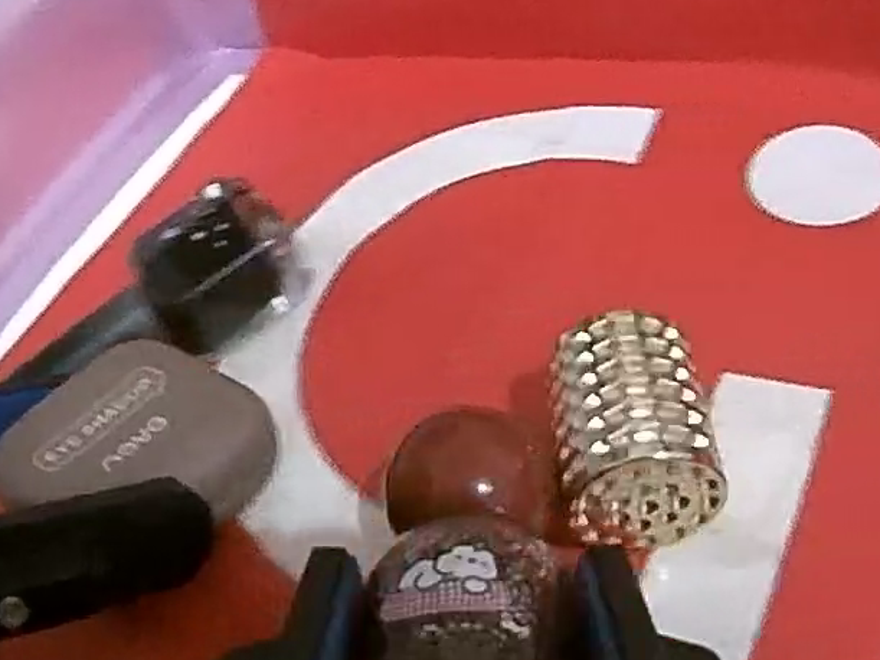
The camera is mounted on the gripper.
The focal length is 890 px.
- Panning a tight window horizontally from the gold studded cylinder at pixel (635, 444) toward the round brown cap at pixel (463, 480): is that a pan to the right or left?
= left
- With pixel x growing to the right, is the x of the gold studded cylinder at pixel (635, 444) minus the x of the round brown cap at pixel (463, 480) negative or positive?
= positive
